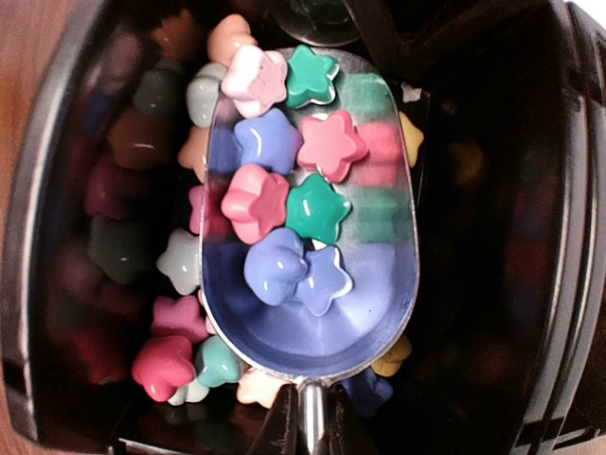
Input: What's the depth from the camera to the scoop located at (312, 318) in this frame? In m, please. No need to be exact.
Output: approximately 0.10m
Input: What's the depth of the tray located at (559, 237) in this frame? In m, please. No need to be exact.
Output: approximately 0.06m
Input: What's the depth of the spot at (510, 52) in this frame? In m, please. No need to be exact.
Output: approximately 0.07m
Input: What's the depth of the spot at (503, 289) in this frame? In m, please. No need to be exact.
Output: approximately 0.07m
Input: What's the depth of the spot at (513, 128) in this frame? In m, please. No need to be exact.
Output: approximately 0.08m
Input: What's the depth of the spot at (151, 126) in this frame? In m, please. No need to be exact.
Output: approximately 0.07m
